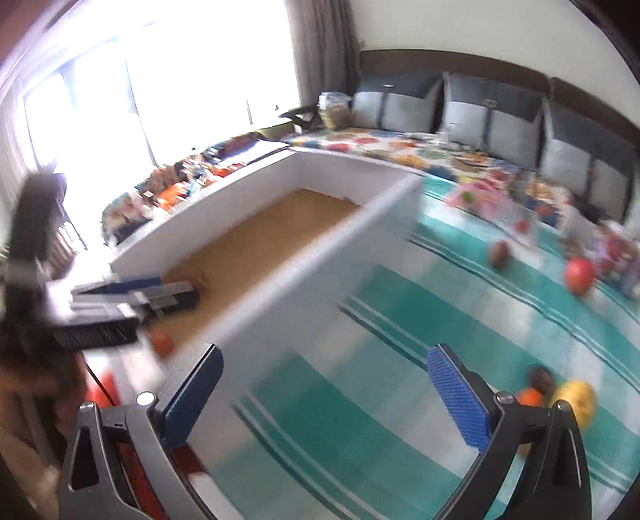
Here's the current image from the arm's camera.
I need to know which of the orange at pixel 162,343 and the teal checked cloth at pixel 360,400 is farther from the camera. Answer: orange
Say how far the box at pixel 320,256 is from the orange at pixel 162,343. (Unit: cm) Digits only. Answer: 24.2
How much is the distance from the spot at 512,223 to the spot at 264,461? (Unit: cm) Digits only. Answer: 53.0
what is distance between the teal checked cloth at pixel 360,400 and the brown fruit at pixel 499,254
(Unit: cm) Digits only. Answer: 29.5
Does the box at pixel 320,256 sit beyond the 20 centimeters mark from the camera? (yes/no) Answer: Yes.
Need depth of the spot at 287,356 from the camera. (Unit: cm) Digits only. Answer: 27.2
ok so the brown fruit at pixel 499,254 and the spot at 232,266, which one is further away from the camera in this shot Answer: spot at 232,266
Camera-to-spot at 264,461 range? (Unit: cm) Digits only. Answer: 18.6
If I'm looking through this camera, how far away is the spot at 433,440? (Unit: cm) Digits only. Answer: 18.2
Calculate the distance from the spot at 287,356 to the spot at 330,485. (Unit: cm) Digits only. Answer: 15.4
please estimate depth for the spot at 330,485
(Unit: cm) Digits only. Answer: 16.6
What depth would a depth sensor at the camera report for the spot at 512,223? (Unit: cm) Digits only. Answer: 35.7
